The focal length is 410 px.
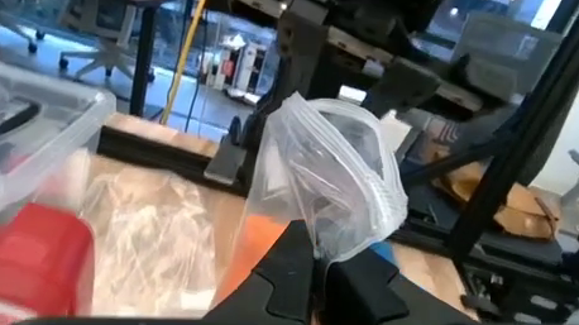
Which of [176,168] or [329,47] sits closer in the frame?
[329,47]

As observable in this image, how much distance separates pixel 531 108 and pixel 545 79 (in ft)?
0.14

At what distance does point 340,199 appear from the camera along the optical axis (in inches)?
3.73

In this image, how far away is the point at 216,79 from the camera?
356.7 cm

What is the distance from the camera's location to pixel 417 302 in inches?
2.48

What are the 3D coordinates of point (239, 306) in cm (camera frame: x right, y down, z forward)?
(-0.8, 2.2, 6.1)

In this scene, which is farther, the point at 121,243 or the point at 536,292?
the point at 536,292

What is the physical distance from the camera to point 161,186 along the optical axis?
1.772ft

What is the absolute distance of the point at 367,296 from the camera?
0.06m

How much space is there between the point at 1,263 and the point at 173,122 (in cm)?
260.8

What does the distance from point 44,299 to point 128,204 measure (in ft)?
0.90

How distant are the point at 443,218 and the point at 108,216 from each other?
3.405ft

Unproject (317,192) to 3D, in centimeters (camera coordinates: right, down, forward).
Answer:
(0.7, 0.7, 10.0)

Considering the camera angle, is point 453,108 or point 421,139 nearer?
point 453,108

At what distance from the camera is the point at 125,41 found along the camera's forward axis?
266.4 centimetres

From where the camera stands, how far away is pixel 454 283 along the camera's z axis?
2.177 ft

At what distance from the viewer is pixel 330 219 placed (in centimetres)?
9.7
